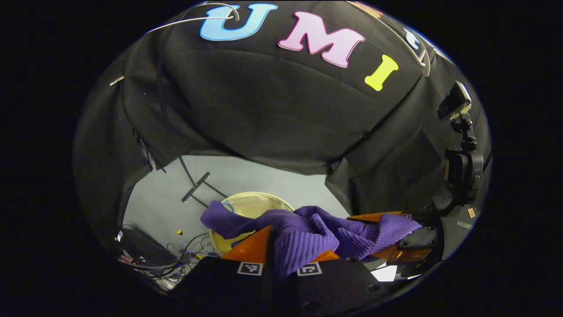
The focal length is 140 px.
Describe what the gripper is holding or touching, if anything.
The gripper is holding a ribbed purple piece of fabric.
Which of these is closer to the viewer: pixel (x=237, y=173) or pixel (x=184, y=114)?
pixel (x=184, y=114)
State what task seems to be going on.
Handling a purple garment or cloth, perhaps moving it to or from a yellowish round container.
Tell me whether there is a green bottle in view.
No, there's no green bottle.
